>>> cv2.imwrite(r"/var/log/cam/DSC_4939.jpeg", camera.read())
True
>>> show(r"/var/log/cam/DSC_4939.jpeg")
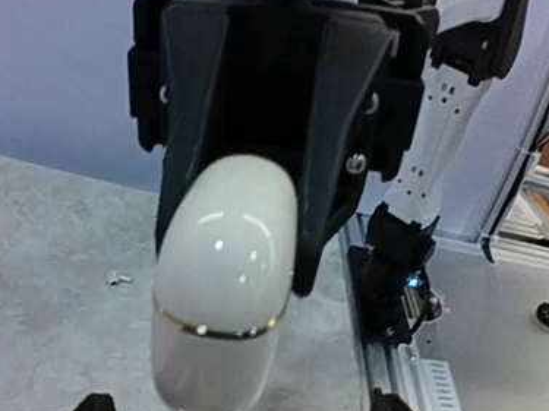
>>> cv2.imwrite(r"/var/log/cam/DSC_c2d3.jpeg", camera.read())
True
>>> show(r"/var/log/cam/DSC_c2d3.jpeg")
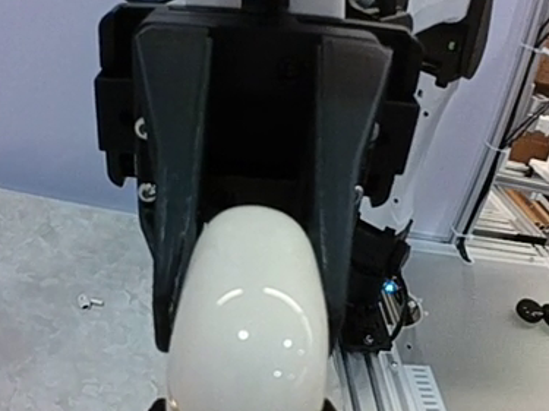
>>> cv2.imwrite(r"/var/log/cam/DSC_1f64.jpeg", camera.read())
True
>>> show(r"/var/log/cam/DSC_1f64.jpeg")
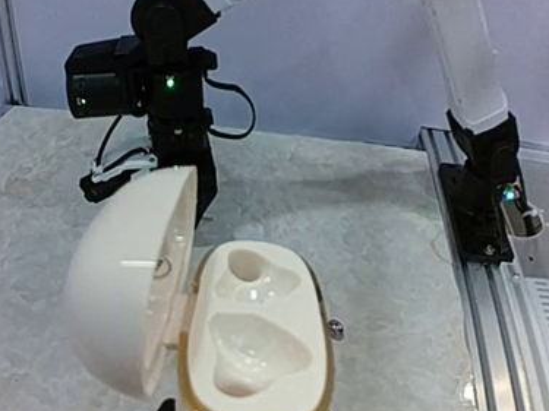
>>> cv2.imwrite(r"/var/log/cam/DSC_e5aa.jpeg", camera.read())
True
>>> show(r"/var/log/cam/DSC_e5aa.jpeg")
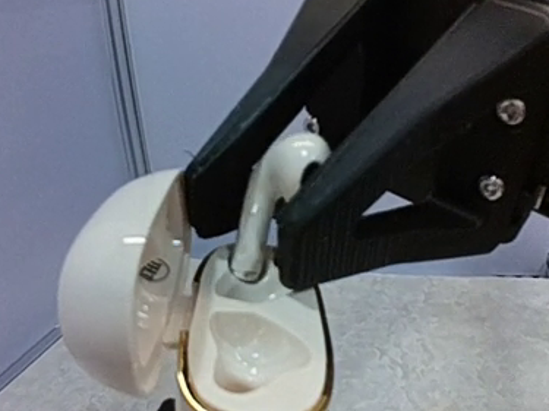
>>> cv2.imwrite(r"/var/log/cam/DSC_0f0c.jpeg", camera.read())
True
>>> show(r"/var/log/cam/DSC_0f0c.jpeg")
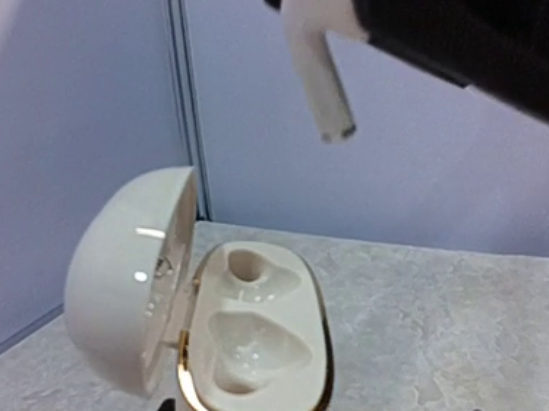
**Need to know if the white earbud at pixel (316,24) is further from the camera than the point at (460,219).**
no

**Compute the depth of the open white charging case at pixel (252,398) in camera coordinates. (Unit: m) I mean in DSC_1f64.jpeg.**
I'd estimate 0.063 m.

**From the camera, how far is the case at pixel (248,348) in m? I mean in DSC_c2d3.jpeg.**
Somewhere near 0.066 m.

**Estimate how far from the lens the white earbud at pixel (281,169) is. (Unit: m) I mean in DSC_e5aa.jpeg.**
Its depth is about 0.092 m.

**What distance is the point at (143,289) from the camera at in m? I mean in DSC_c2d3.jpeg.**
I'd estimate 0.618 m.

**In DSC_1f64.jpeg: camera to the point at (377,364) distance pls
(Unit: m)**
Around 0.437 m.

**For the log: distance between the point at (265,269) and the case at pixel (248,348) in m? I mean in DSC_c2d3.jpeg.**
Roughly 0.015 m in a straight line.

